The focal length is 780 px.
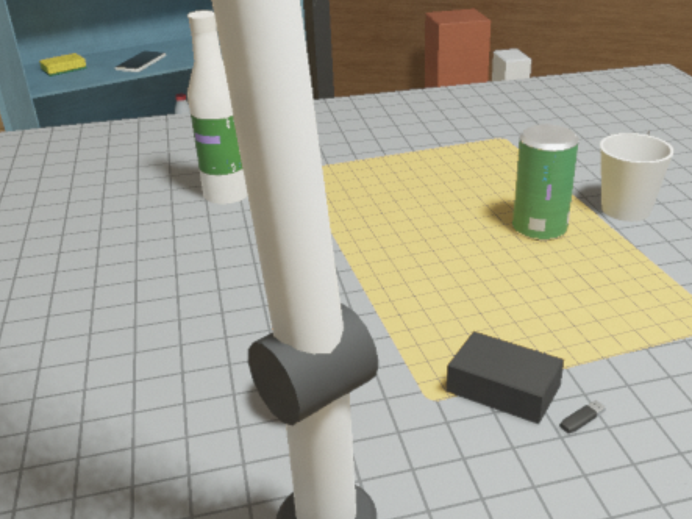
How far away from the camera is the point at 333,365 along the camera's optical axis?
450mm

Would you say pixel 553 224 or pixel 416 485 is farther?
pixel 553 224

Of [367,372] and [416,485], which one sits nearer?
[367,372]

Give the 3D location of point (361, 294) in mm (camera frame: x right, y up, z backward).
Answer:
(17, -37, -831)

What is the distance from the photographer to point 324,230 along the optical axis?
1.387 ft

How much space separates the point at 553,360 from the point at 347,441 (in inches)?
10.02

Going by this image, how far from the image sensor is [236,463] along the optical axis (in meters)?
0.637

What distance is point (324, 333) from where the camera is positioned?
1.455 ft

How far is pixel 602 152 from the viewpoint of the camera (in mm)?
918

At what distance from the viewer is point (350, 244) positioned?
3.014 feet

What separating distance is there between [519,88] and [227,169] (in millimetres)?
595

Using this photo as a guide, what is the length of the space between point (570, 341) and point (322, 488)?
0.343 m

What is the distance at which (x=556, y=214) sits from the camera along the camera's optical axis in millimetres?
885

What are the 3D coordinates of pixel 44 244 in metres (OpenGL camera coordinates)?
(-0.352, 0.017, -0.950)

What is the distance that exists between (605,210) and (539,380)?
1.240ft

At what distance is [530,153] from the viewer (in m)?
0.856

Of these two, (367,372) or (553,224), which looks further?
(553,224)
